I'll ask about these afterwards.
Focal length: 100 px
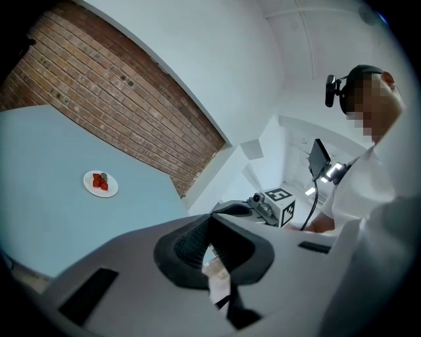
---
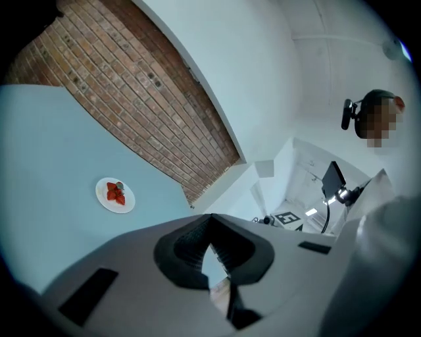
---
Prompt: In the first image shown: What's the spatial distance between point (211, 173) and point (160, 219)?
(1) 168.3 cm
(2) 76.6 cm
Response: (2) 76.6 cm

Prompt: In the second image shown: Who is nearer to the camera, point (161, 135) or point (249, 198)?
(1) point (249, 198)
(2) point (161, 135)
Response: (2) point (161, 135)

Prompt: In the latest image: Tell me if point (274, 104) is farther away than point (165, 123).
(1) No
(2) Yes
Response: (2) Yes

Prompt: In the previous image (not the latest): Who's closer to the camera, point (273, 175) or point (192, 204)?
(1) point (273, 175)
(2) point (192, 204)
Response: (2) point (192, 204)

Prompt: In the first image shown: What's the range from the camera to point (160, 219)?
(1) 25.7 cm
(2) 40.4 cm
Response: (2) 40.4 cm

